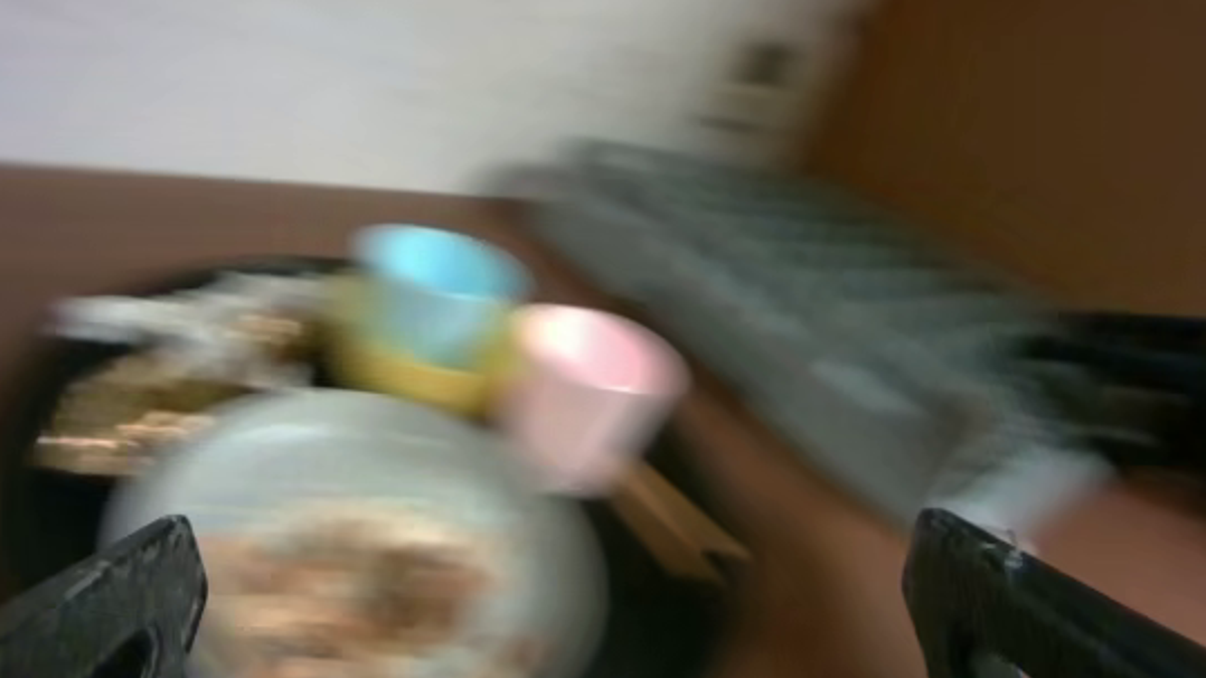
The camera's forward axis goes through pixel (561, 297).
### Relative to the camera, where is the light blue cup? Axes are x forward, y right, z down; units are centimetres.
(38.4, -7.0, 1.0)

